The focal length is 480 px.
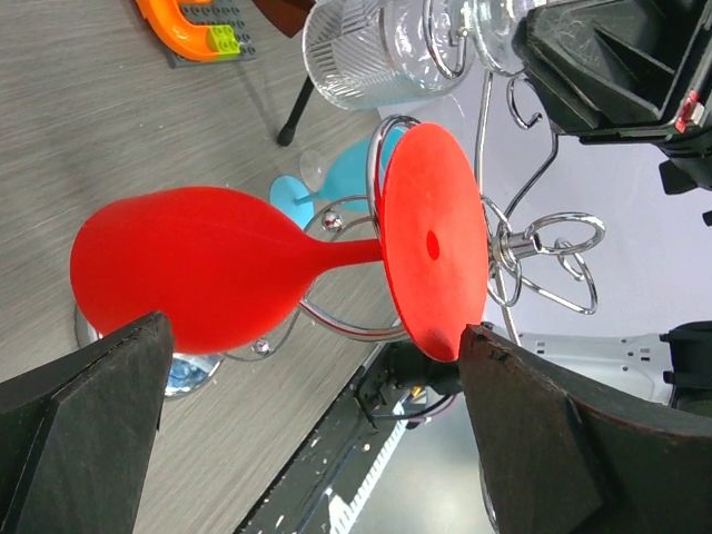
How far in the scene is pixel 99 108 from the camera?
424 millimetres

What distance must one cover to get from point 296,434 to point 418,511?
0.274 m

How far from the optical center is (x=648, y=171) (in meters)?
0.714

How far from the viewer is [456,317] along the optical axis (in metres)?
0.165

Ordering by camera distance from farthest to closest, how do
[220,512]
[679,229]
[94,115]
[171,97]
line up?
1. [679,229]
2. [171,97]
3. [220,512]
4. [94,115]

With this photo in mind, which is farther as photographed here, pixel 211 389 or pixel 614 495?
pixel 211 389

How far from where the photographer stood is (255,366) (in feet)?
1.681

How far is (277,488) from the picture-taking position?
0.505m

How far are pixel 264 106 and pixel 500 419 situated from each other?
0.555m

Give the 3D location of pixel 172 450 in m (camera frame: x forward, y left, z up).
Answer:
(0.423, 0.166, -0.165)

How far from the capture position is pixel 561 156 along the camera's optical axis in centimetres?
75.5

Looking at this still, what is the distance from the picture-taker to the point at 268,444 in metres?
0.508

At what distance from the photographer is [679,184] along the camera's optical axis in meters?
0.338

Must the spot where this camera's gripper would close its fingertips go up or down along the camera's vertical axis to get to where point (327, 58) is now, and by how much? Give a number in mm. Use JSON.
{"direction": "up", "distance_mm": 128}

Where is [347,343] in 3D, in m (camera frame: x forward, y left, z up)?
(0.642, 0.012, -0.101)

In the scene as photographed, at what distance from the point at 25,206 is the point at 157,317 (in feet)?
1.018

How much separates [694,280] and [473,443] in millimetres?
436

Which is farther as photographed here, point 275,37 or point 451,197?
point 275,37

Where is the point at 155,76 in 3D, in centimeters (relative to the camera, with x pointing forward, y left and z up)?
(47.7, 20.5, 19.5)

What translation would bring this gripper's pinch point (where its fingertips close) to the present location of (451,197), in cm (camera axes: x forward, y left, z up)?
(2.9, -4.7, 4.4)

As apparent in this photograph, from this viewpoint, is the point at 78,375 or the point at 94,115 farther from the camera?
the point at 94,115

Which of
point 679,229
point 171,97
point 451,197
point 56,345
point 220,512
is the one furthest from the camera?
point 679,229

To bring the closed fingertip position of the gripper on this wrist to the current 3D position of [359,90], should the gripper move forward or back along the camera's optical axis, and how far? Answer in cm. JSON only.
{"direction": "forward", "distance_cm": 10.2}

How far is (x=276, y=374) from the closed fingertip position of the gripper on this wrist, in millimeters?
407

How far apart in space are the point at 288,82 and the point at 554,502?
63.6cm

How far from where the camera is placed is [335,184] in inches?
20.77

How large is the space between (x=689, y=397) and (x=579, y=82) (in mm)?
404
